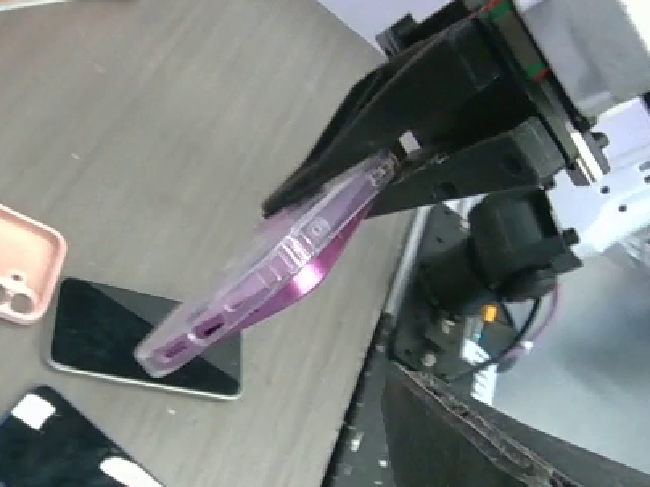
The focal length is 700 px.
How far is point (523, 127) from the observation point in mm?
251

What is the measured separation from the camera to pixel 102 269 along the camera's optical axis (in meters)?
0.493

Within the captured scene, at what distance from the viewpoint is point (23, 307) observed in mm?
443

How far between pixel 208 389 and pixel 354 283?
0.638 ft

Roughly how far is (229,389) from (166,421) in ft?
0.177

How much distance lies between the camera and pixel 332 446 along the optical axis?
1.784 ft

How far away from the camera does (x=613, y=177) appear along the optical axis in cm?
55.9

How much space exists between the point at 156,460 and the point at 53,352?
0.333 ft

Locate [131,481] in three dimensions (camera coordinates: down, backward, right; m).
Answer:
(0.155, -0.430, -0.126)

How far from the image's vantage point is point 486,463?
101 mm

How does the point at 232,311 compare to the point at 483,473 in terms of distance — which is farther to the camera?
the point at 232,311

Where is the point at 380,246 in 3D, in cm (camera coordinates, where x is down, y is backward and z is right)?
(0.4, -67.9, 4.9)

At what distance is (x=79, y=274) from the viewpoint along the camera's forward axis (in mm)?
481

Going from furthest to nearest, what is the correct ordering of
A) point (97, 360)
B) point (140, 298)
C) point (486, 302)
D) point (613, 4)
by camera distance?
point (486, 302), point (140, 298), point (97, 360), point (613, 4)

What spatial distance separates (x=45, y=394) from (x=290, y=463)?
0.628 ft

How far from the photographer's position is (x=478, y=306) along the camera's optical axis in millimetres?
652

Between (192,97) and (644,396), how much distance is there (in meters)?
0.576

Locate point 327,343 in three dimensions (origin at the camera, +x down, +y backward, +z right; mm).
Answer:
(84, -588, 0)

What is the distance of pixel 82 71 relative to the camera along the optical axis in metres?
0.567

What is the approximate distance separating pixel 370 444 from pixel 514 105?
0.372 meters

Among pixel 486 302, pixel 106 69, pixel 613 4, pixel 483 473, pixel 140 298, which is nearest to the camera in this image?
pixel 483 473

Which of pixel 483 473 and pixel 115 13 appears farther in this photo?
pixel 115 13

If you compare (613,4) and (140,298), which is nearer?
(613,4)
